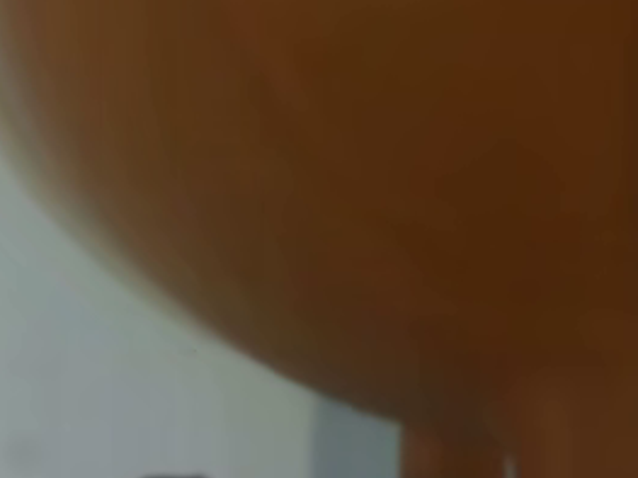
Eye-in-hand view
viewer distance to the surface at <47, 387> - 16 centimeters
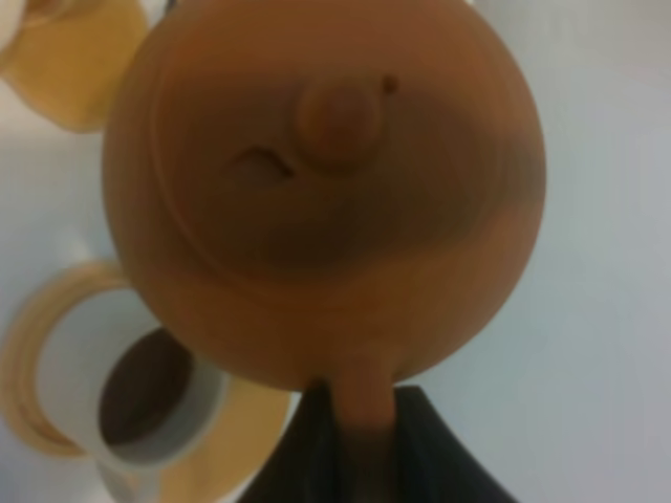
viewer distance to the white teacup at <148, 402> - 23 centimeters
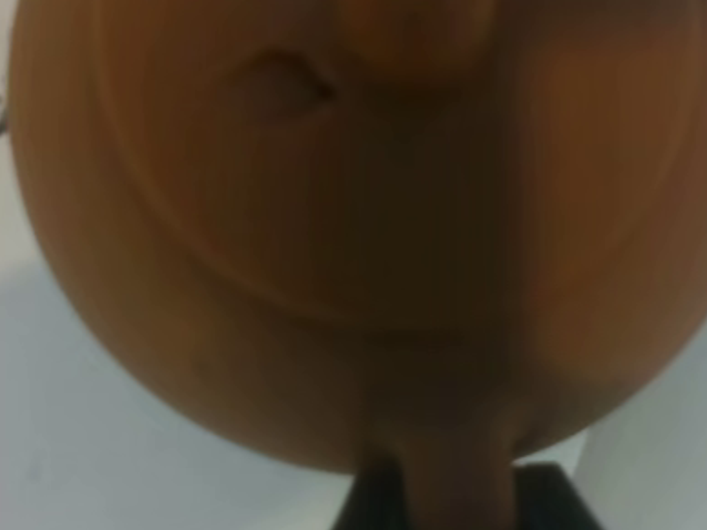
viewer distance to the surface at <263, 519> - 28 centimeters
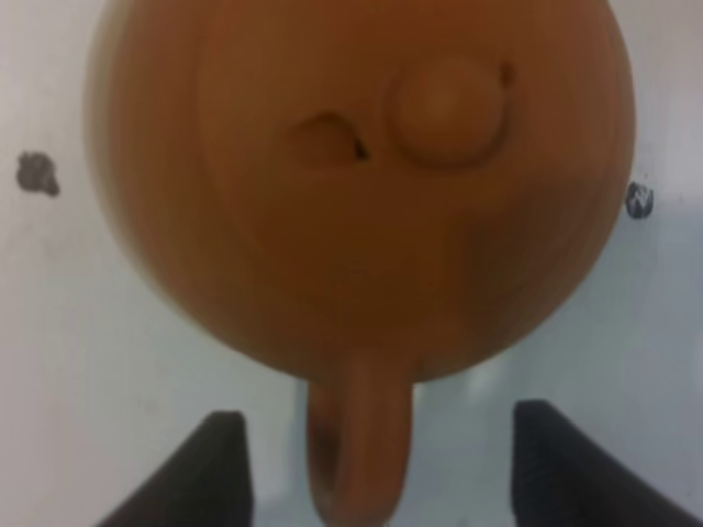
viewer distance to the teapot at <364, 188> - 8 centimeters
